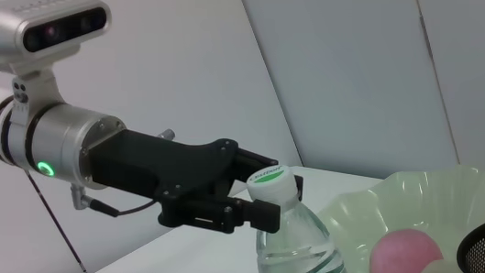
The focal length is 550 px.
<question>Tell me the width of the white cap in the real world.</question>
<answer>31 mm wide.</answer>
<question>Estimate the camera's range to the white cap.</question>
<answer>361 mm from the camera.</answer>
